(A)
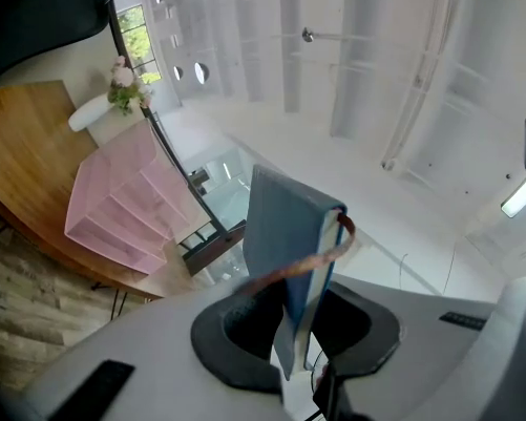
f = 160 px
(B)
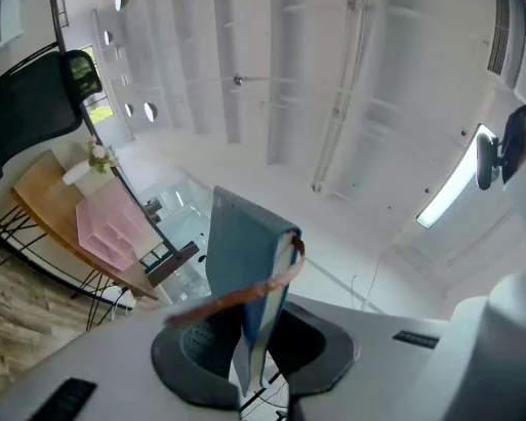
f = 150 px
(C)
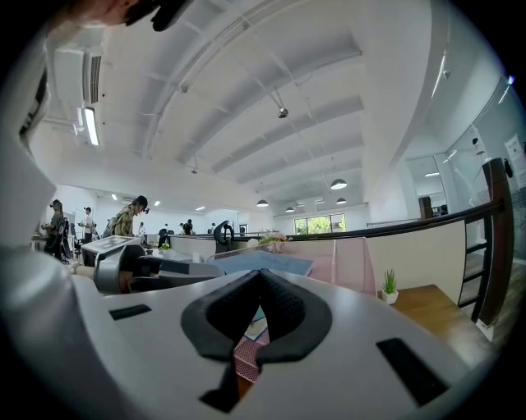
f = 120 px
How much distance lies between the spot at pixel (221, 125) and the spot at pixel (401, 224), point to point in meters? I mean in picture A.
4.06 m

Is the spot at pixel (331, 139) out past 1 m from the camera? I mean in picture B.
Yes

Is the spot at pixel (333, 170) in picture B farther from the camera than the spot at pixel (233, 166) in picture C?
No

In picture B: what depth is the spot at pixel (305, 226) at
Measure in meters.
2.32 m

